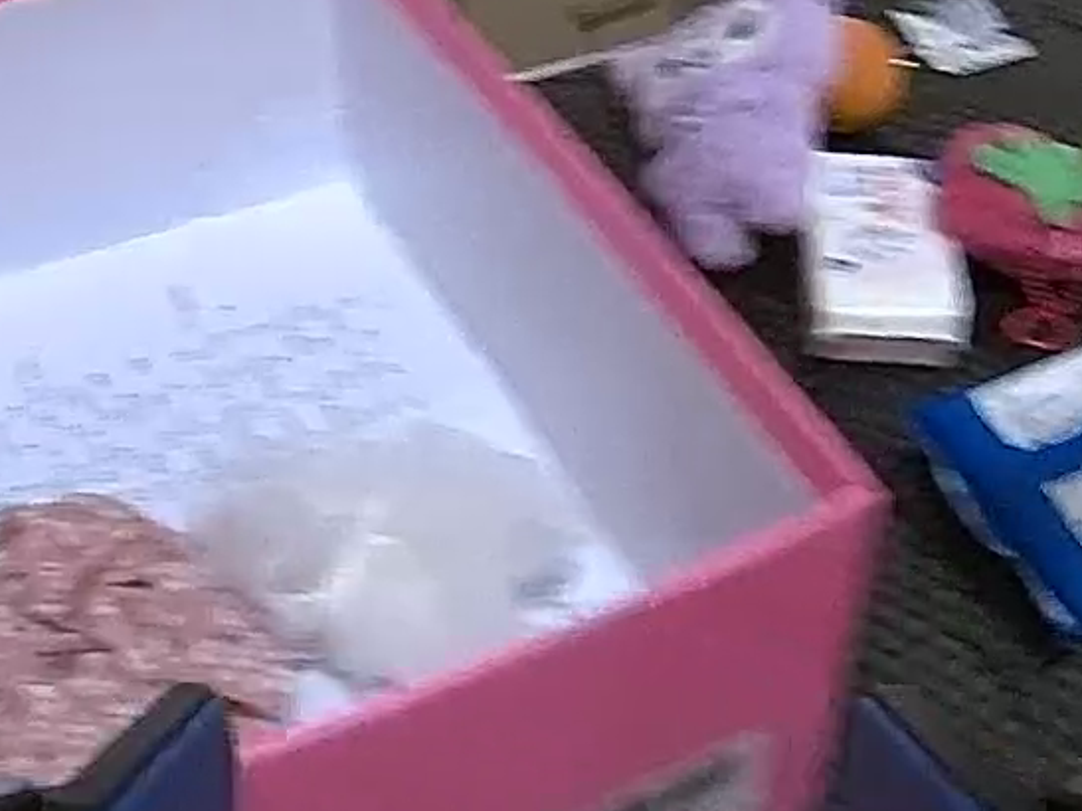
With the pink flowered cloth at x=36, y=624 as the reference, is the pink box at x=471, y=772 to its left or right in the image? Return JSON.
Answer: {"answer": "right"}
In the image, should the red strawberry toy at x=1035, y=198 move up or down to reach the orange ball at x=867, y=70? Return JSON.
Answer: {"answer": "up"}
If you use the orange ball at x=867, y=70 as a reference, is the white filmy cloth at x=392, y=564 on the left or the right in the photo? Return JSON.
Answer: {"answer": "left"}
The purple plush toy at x=738, y=99 is where the red strawberry toy at x=1035, y=198 has to end up. Which way does it move, left or right? Return JSON.
Answer: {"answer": "left"}
